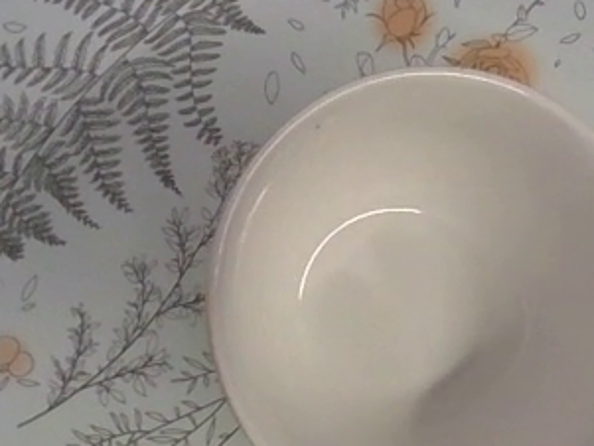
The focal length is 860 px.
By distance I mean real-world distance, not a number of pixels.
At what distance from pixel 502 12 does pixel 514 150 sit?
103 mm

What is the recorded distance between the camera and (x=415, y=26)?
311 mm

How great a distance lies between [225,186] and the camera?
0.974 feet

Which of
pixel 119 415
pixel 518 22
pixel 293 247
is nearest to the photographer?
pixel 293 247

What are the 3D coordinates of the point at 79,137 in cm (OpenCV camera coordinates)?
(-7.7, -3.0, 30.3)

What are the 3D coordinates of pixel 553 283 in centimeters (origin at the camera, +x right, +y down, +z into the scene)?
(7.3, 1.7, 24.4)

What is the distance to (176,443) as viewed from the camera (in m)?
0.275

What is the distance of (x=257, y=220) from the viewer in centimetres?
21.2

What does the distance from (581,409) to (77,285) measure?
164 millimetres

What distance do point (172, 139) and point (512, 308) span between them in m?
0.130

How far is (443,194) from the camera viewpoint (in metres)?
0.252

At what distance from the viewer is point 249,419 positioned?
0.646 feet

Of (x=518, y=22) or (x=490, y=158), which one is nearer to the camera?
(x=490, y=158)

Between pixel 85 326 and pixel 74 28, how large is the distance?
0.111 metres

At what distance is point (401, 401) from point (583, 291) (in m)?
0.064

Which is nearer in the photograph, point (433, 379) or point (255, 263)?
point (255, 263)

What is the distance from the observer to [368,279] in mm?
261

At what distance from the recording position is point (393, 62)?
1.010ft

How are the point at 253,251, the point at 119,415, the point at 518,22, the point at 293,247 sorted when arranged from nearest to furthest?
the point at 253,251 → the point at 293,247 → the point at 119,415 → the point at 518,22

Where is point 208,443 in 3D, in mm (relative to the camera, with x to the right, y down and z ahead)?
(-28, 70, 275)

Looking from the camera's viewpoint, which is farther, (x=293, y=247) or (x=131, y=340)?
(x=131, y=340)

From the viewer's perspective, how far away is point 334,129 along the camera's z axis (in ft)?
0.713

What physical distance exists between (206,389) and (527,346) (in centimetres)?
10.3
